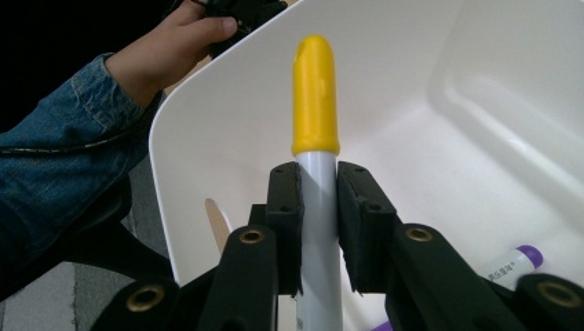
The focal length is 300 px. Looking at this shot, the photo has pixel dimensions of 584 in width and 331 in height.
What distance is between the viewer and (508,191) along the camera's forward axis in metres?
0.219

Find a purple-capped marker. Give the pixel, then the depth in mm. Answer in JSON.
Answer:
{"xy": [514, 265], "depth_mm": 201}

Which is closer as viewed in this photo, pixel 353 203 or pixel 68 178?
pixel 353 203

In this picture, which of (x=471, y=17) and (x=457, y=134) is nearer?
(x=471, y=17)

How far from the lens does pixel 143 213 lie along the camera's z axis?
1.145m

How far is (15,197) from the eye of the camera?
0.300 m

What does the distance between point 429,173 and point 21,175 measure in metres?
0.389

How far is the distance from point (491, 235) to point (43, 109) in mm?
414

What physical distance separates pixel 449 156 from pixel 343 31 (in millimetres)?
135

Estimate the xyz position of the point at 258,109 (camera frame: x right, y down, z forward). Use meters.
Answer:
(-0.023, -0.038, 0.206)

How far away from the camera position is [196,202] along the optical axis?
169 millimetres

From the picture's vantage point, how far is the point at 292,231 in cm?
7.2

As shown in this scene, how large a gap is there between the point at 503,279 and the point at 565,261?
1.51 inches

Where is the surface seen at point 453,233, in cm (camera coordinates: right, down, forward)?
(12.0, 5.0, 22.0)

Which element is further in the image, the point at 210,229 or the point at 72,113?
the point at 72,113

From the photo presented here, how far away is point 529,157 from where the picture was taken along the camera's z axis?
222mm

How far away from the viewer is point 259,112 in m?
0.208

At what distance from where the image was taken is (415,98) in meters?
0.268
